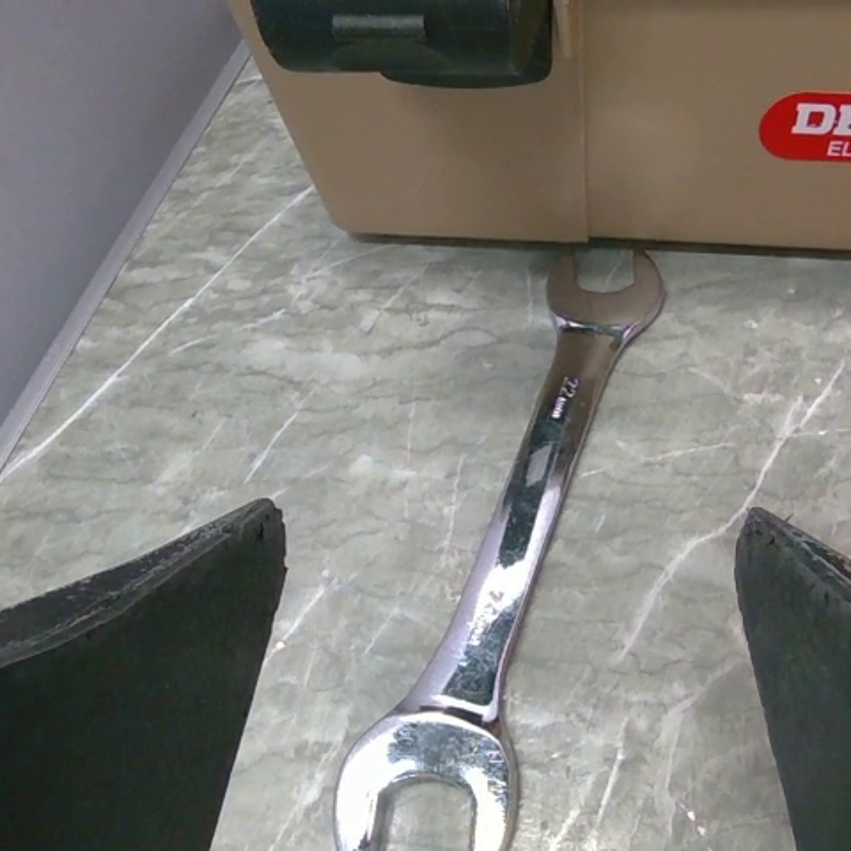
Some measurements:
(1) From the jaws, how far left or right is the wrench at (x=440, y=740) in centimetres?
Solution: 2.1 cm to the left
